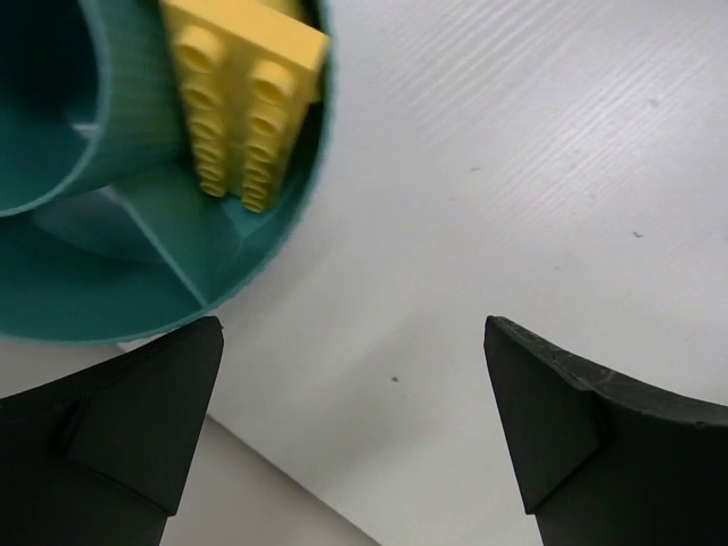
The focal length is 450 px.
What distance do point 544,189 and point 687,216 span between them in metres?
0.09

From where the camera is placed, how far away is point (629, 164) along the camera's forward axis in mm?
224

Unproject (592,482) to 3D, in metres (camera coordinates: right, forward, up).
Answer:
(0.041, 0.080, -0.037)

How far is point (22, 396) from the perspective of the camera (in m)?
0.09

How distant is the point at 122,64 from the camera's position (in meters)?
0.10

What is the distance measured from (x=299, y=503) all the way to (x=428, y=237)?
7.50 inches

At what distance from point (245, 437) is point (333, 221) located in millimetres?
141

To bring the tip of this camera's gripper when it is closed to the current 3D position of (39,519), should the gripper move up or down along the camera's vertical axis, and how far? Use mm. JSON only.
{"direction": "down", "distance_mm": 23}

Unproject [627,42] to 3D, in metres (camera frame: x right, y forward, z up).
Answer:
(0.120, 0.203, 0.109)

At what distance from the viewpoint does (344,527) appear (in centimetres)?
29.8

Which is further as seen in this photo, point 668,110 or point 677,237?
point 677,237

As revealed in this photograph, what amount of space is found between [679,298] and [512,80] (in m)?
0.16

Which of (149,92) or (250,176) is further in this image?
(250,176)

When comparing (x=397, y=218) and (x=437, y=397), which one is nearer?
(x=397, y=218)

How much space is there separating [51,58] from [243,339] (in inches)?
5.76

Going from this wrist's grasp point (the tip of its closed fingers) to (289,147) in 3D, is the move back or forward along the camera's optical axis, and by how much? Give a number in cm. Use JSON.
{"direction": "back", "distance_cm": 2.1}

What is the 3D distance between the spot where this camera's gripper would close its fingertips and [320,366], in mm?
108

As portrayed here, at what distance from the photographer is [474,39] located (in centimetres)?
19.7

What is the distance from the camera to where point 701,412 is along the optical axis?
6.7 centimetres

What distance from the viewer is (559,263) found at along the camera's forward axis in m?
0.24

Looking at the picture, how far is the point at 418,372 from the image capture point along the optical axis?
0.26 m

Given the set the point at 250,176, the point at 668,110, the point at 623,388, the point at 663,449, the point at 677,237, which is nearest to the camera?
the point at 663,449

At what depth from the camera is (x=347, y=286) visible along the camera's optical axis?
234 millimetres

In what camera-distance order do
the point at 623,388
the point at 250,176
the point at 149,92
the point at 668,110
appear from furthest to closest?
the point at 668,110 > the point at 250,176 > the point at 149,92 > the point at 623,388

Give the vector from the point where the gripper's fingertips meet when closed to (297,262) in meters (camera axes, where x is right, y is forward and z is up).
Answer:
(-0.030, 0.078, 0.025)

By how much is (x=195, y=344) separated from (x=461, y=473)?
0.725 feet

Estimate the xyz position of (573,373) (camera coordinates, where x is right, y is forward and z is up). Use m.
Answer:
(0.043, 0.092, -0.020)
